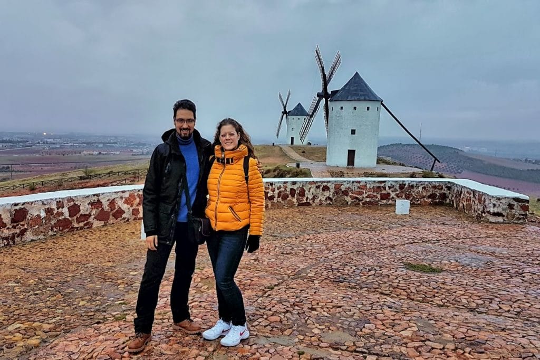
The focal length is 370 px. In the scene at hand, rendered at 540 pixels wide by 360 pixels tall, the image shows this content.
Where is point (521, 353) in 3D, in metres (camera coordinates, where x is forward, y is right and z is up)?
(2.31, 1.57, -1.08)

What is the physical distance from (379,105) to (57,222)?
66.3 ft

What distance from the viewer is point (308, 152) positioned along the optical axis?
37812mm

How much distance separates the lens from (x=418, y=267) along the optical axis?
13.6ft

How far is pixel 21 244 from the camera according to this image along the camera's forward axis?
4.76 metres

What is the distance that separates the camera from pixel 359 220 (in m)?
6.82

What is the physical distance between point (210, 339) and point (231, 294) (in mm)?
364

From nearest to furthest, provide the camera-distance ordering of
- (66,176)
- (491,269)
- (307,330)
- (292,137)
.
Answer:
(307,330), (491,269), (66,176), (292,137)

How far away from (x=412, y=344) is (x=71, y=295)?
9.54ft

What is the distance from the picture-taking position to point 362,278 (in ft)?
12.6

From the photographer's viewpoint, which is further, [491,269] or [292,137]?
[292,137]

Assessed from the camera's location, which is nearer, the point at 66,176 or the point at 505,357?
the point at 505,357

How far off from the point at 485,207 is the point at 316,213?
3.06 metres

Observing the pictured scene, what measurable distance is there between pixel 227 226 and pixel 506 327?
7.10 feet

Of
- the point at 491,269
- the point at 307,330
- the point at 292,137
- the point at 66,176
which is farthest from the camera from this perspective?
the point at 292,137

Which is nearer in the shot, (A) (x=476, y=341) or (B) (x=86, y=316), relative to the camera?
(A) (x=476, y=341)

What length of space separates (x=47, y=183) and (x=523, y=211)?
25.4 metres

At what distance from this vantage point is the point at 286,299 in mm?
3223

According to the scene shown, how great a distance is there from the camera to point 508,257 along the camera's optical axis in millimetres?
4531

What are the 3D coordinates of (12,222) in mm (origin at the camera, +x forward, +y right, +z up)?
(4695, -3253, -537)

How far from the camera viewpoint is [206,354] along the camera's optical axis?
239 cm

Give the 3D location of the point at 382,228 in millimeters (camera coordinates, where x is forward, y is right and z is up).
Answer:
(6180, 1866, -812)

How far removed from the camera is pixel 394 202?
27.0ft
